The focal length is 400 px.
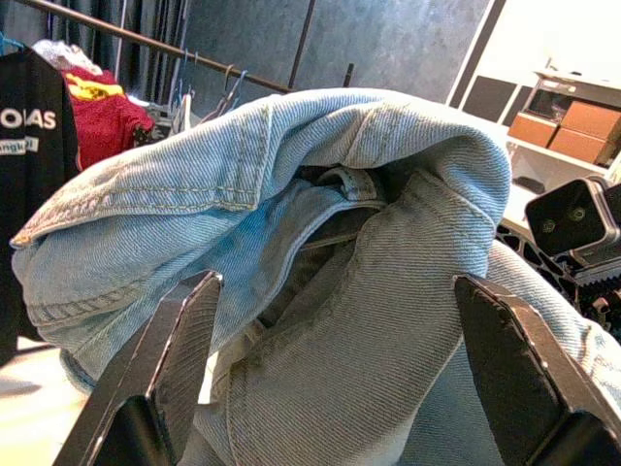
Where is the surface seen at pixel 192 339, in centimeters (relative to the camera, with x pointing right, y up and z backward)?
(-2.6, -2.3, -8.4)

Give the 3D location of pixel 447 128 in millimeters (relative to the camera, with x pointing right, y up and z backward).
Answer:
(37, 28, -107)

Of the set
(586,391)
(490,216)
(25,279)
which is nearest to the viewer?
(586,391)

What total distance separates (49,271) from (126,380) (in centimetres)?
8.8

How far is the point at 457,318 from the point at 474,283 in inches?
0.71

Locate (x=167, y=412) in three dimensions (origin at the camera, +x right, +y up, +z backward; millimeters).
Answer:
(-26, -33, -70)

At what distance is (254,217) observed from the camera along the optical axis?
14.4 cm

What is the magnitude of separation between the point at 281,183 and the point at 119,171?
49 millimetres

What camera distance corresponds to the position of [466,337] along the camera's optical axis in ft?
0.32

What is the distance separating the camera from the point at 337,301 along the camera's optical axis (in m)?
0.14

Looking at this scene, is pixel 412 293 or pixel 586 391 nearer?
pixel 586 391

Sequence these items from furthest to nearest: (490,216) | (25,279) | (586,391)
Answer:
1. (25,279)
2. (490,216)
3. (586,391)

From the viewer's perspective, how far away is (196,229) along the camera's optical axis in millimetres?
120

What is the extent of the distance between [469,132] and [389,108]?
2.3 centimetres

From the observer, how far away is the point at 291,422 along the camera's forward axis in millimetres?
127

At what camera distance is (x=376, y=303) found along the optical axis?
0.395 ft

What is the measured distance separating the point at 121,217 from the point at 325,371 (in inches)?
3.14

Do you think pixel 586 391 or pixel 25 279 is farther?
pixel 25 279

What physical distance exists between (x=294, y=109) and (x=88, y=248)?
76mm

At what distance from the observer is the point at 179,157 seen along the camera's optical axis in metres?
0.12

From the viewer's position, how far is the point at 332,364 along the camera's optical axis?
127 millimetres

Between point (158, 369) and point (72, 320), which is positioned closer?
point (158, 369)

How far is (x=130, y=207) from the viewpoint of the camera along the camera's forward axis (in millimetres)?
115
